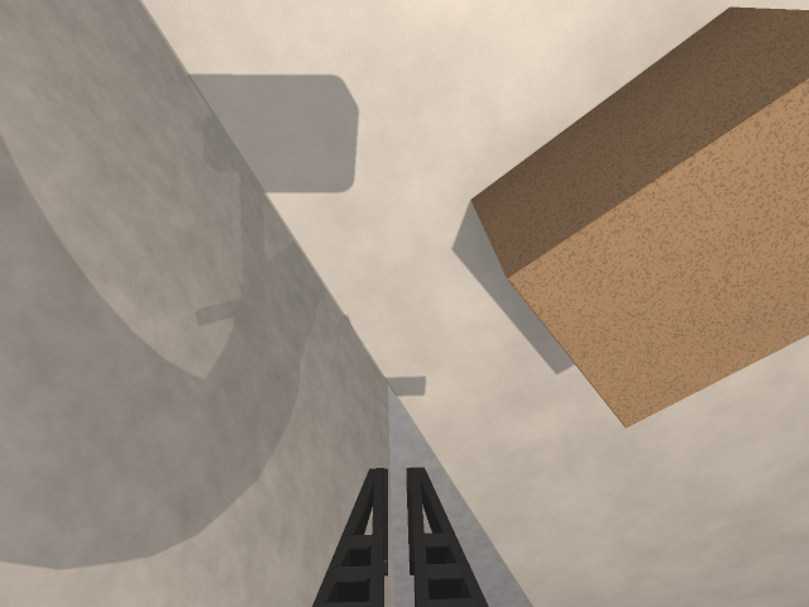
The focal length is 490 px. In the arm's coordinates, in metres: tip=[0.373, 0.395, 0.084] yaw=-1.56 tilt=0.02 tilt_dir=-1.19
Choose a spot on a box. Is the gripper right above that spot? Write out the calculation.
Box: at (671, 216)
Going straight down, the gripper lands at: (385, 213)
Gap right in the image ≈ 0.109 m
Gap up in the image ≈ 0.034 m
Image right, in the arm's axes = (cos(yaw), sin(yaw)) = (cos(-1.56), sin(-1.56)) = (0.011, -1.000)
Image up, in the arm's axes = (-sin(yaw), cos(yaw)) = (1.000, 0.011)
Move = gap right · image right + gap up · image up = 0.109 · (0.011, -1.000) + 0.034 · (1.000, 0.011) = (0.035, -0.109) m
Goal = tip + move = (0.373, 0.395) + (0.035, -0.109) = (0.408, 0.286) m
Distance to move = √(0.035² + (-0.109)²) = 0.114 m
Lined up (within 0.02 m)? 0.114 ≥ 0.02, so no
